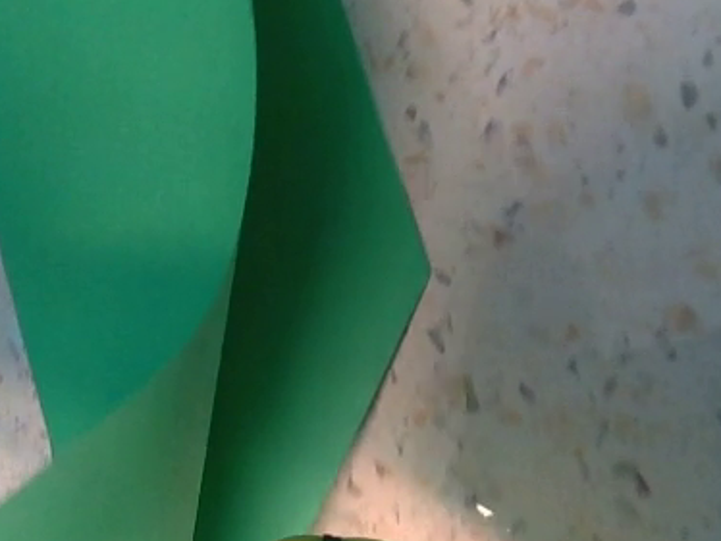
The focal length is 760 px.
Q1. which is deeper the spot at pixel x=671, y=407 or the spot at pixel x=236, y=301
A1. The spot at pixel x=236, y=301

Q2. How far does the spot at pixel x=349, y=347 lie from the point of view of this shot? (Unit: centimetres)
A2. About 10.8cm

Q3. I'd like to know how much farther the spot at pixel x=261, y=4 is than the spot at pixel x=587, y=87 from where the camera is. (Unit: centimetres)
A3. About 2.5cm

